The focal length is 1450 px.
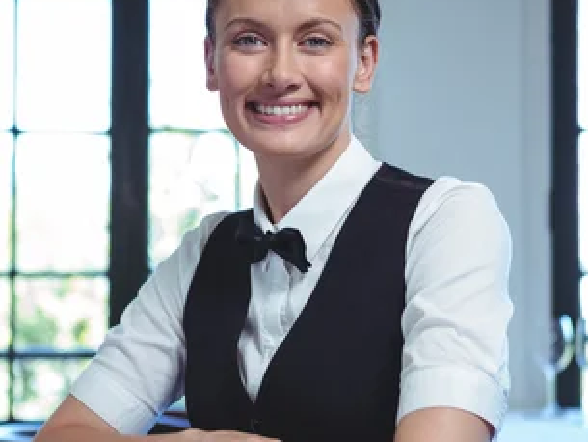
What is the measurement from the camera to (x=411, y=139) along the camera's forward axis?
4643 mm

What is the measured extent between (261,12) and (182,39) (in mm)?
3243

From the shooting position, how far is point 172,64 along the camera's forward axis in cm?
481

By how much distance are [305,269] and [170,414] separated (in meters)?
1.36

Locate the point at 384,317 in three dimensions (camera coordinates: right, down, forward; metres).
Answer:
(0.10, 0.10, 1.58)

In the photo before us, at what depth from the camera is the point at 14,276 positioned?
4.80 m

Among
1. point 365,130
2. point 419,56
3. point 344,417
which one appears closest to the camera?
point 344,417

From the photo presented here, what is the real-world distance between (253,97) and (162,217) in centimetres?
315

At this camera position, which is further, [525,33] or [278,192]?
[525,33]

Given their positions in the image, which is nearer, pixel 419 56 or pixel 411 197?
pixel 411 197

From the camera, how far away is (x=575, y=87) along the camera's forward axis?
15.5 feet

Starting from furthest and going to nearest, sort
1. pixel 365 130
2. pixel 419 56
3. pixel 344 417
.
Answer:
pixel 419 56, pixel 365 130, pixel 344 417

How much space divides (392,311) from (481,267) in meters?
0.11

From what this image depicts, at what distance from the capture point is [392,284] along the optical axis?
160 cm

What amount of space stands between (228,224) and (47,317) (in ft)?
9.97

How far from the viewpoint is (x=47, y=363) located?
15.7 feet

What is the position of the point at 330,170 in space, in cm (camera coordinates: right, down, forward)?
(4, -6, 172)

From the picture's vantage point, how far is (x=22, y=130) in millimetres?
4814

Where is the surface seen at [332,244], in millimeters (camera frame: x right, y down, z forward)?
(44, 27, 1668)

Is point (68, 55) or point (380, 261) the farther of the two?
point (68, 55)

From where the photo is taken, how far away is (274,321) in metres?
1.64

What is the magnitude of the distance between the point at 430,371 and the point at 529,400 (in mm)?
3339

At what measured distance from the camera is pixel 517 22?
4674 mm
